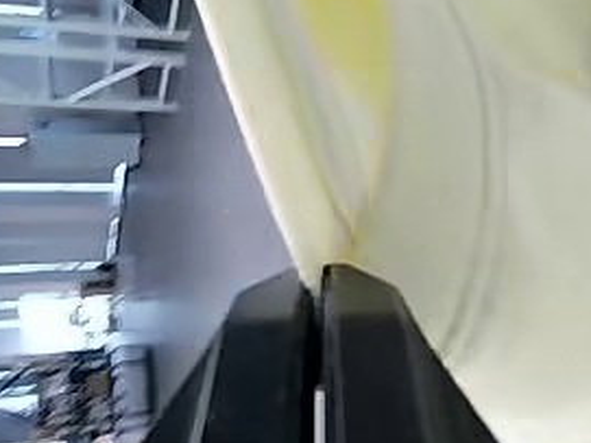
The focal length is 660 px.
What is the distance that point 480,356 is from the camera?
0.378 feet

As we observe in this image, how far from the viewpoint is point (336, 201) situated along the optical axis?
0.344 feet

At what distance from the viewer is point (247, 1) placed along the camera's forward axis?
114mm

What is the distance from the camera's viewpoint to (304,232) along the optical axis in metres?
0.101

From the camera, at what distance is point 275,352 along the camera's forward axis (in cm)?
7.2

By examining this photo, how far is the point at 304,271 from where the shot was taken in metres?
0.097

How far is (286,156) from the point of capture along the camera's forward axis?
4.10 inches

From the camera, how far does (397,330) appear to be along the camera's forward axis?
0.238 feet
